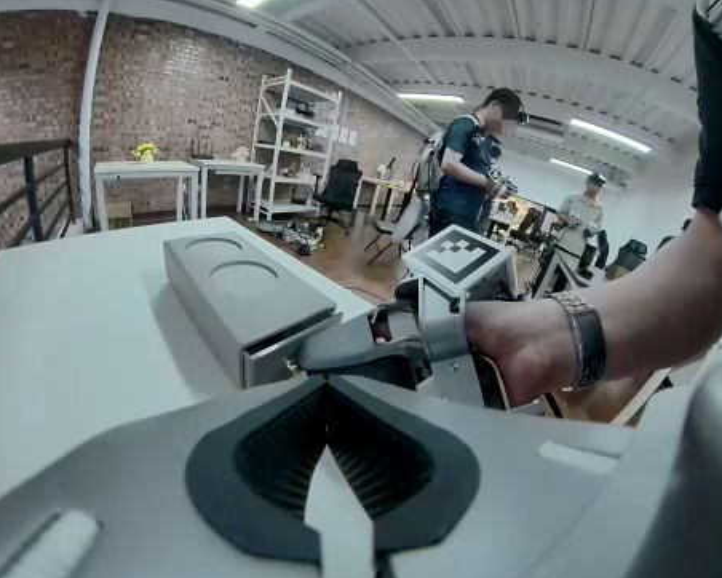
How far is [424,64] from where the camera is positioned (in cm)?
278.6

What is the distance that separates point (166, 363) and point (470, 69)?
4428 mm

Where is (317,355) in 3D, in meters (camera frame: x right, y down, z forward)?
(-0.035, 0.055, 0.195)

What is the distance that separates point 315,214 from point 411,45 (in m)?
2.670

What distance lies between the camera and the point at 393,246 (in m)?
3.082

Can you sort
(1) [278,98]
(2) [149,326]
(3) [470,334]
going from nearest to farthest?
(3) [470,334] → (2) [149,326] → (1) [278,98]

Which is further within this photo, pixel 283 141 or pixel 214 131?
pixel 283 141

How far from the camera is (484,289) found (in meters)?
0.180

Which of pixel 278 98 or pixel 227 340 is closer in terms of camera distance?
pixel 227 340

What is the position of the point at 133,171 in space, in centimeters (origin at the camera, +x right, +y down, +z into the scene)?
(-145.9, -73.7, 103.0)

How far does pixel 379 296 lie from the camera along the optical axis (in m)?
1.937

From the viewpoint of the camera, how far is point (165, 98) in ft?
4.851

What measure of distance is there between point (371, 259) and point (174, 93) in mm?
2763

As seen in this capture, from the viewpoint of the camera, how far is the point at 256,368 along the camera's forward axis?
6.46 inches

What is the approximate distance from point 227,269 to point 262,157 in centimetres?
325.5

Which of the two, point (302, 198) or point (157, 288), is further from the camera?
point (302, 198)

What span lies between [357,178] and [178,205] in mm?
2192

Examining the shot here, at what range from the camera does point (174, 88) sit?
1494 millimetres

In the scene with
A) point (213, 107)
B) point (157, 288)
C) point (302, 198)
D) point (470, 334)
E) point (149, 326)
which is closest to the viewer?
point (470, 334)

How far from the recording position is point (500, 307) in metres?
0.162

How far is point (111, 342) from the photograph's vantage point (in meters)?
0.171

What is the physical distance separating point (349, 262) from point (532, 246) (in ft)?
15.714

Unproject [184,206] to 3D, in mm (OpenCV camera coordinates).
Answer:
(-1970, -900, 2168)
